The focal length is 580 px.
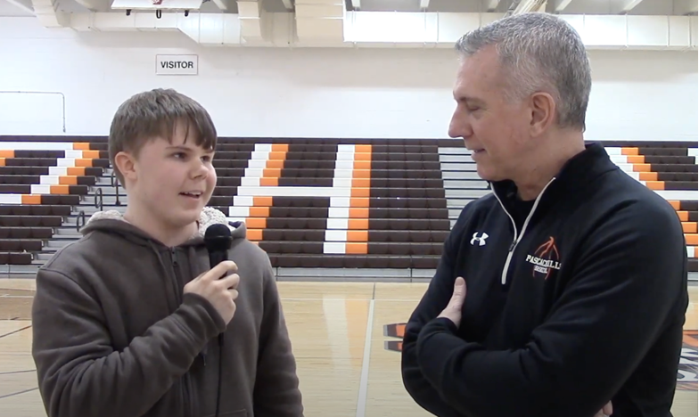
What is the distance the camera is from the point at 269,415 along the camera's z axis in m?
1.50

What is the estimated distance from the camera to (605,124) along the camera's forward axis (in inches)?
472

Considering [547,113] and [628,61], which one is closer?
[547,113]

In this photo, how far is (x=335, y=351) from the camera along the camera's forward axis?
4.75m

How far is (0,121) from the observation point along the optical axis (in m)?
11.8

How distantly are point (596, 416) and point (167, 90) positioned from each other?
1152 mm

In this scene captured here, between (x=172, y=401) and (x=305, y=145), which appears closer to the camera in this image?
(x=172, y=401)

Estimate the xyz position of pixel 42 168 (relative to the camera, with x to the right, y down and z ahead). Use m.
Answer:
(-5.53, -0.71, 10.52)

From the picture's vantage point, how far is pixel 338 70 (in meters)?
12.2

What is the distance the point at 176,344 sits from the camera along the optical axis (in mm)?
1168

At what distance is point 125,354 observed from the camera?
1.16m

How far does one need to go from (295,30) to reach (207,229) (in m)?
11.1

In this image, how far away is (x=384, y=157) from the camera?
38.1 feet

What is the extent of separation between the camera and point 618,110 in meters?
12.0

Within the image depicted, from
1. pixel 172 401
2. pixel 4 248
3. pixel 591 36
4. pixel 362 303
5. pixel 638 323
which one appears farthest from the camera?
pixel 591 36

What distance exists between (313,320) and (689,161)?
9.29m

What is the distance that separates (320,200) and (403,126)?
9.14ft

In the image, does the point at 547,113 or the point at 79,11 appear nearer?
the point at 547,113

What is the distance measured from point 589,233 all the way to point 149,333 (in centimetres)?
89

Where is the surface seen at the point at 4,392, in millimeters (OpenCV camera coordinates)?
(-2242, 1195, 3793)

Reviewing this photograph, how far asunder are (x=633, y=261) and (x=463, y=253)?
1.43 feet

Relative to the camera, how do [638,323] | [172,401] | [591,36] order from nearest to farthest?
[638,323] → [172,401] → [591,36]

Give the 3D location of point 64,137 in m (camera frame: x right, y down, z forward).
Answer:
(-5.73, -1.43, 11.77)
